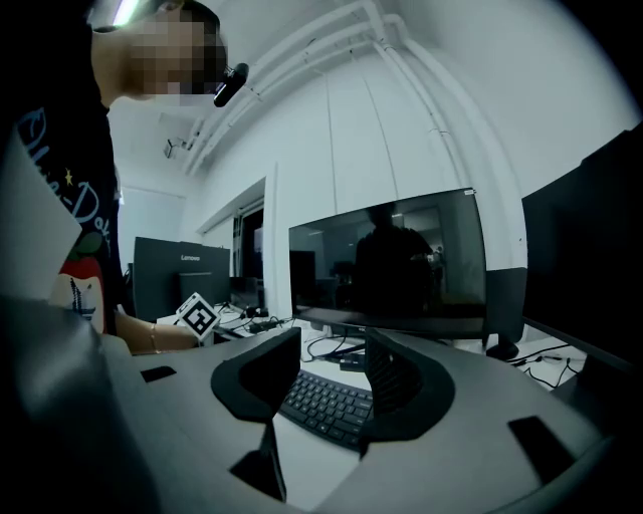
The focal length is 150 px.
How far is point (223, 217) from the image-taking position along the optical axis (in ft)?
5.618

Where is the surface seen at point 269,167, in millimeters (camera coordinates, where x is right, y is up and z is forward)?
(-457, 684, 1043)

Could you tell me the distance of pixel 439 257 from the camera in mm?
314

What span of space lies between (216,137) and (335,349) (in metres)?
2.516

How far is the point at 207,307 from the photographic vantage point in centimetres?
25.3

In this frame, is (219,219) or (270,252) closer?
(270,252)

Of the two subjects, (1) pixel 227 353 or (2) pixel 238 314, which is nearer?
(1) pixel 227 353

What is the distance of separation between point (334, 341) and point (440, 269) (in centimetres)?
45.8

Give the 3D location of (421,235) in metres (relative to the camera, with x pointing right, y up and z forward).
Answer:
(0.227, 0.048, 0.339)

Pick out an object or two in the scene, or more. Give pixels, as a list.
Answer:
- keyboard (327, 402)

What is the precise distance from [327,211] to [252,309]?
724mm

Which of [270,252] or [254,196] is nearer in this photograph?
[270,252]

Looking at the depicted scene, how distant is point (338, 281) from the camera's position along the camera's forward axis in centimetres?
46.7

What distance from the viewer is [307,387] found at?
285 mm

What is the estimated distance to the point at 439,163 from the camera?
0.439m

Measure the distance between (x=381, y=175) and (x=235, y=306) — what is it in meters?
1.300

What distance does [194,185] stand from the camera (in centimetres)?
205.3

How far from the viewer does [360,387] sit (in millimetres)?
299
